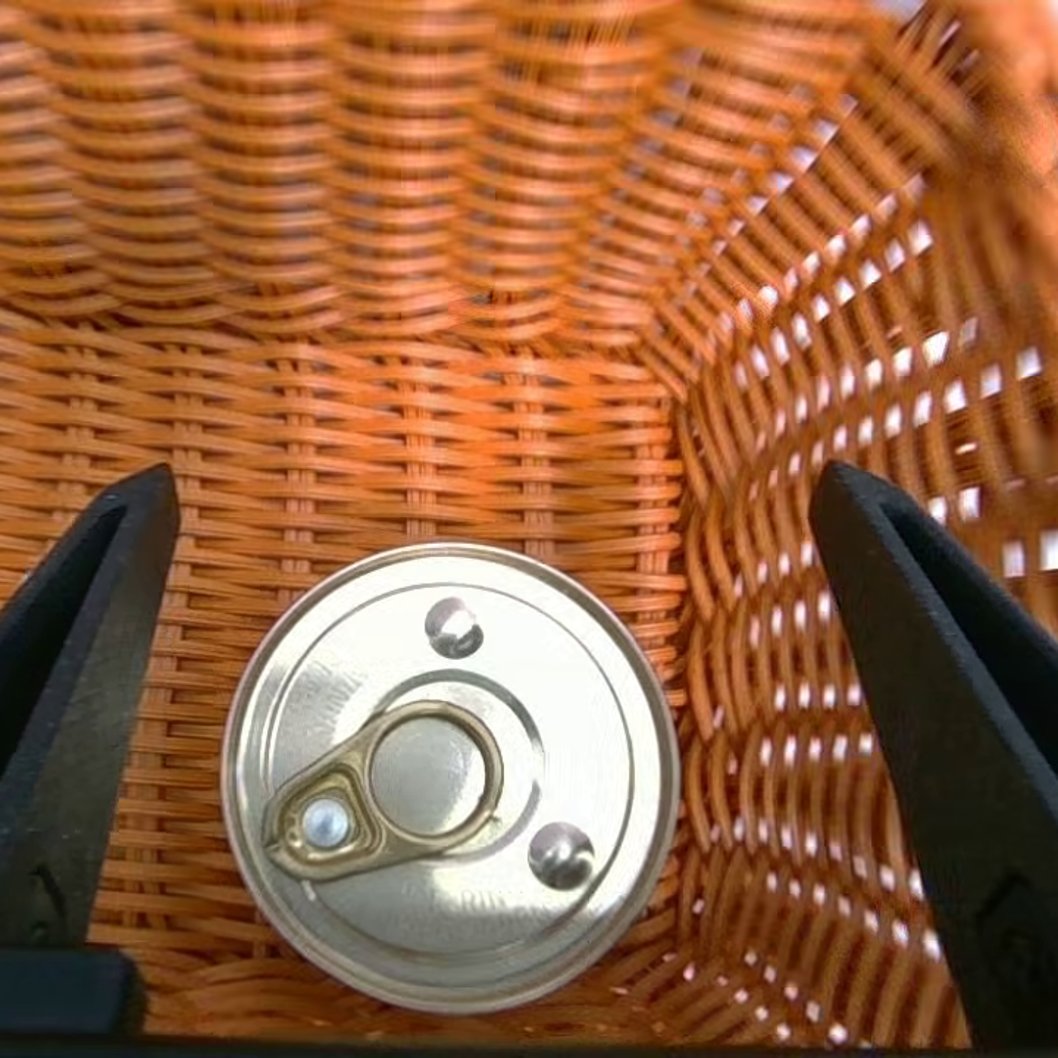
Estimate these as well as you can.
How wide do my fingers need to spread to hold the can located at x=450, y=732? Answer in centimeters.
6.8 centimeters
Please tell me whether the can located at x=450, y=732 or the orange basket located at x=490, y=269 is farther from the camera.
the orange basket
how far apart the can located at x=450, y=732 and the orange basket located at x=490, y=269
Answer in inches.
3.6 inches
